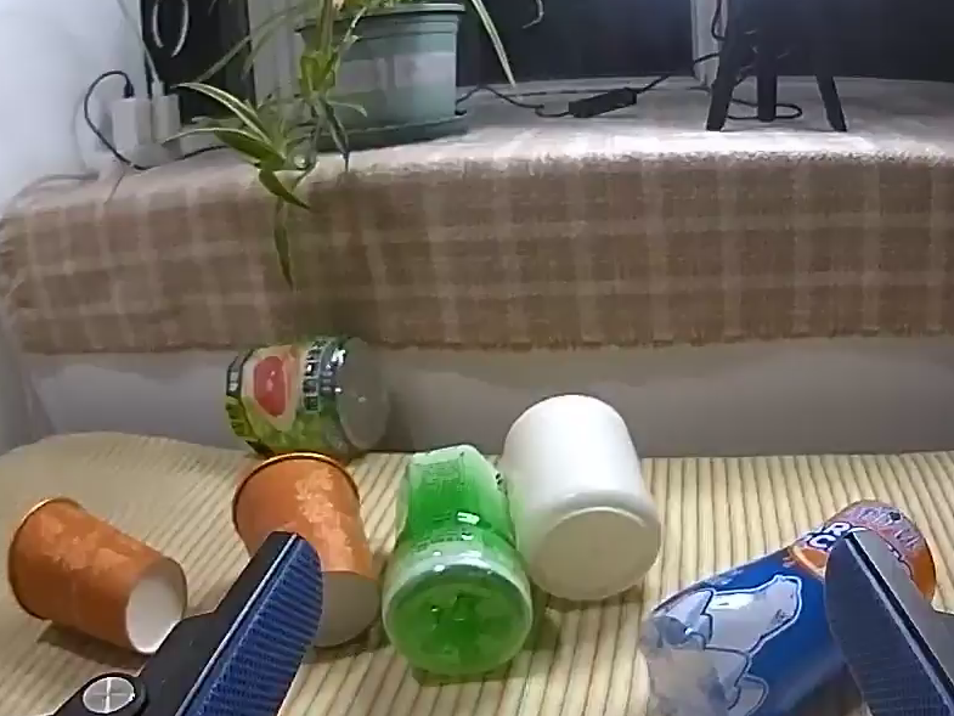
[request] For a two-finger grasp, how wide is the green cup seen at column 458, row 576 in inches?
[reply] roughly 2.4 inches
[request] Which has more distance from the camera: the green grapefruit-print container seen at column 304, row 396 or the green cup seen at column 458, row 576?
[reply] The green grapefruit-print container is deeper.
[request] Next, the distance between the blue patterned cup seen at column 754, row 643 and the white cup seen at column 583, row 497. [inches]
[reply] Best guess: 4.4 inches.
